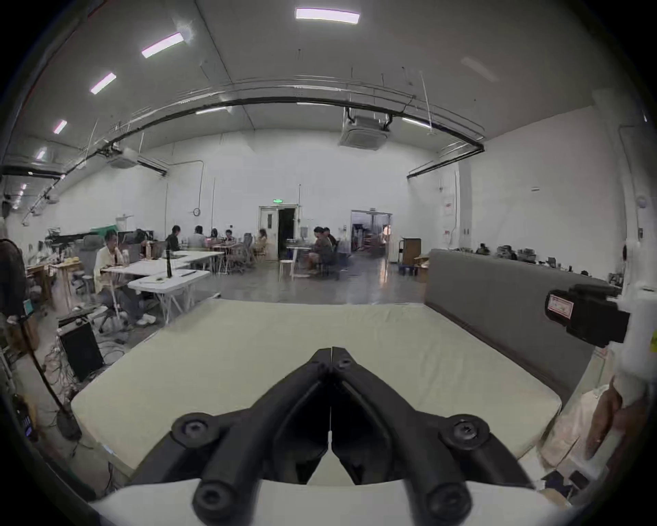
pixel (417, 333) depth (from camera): 1.09 meters.
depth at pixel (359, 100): 4.15 meters.
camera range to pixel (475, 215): 6.33 meters.
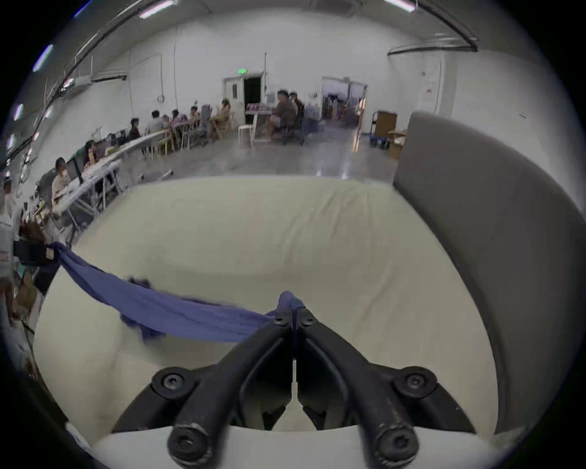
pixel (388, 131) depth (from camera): 3.79 meters.
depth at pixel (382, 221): 0.66 meters.
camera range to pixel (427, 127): 0.56 meters.
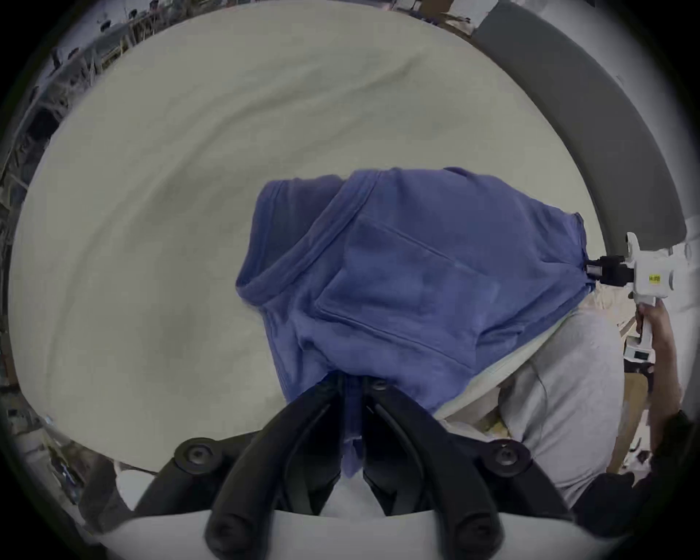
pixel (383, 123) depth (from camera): 0.17 meters.
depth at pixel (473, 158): 0.18 meters.
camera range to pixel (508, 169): 0.20 meters.
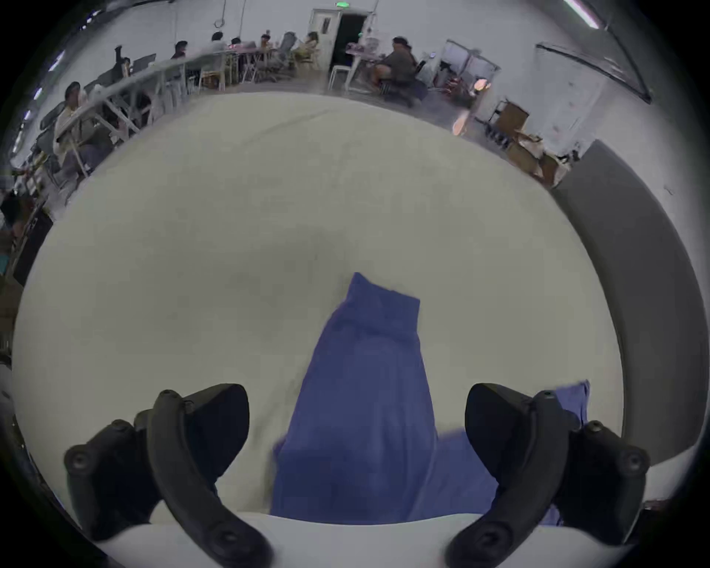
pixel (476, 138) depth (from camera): 2.93 meters.
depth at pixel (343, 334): 0.20 meters.
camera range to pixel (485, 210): 0.38 meters.
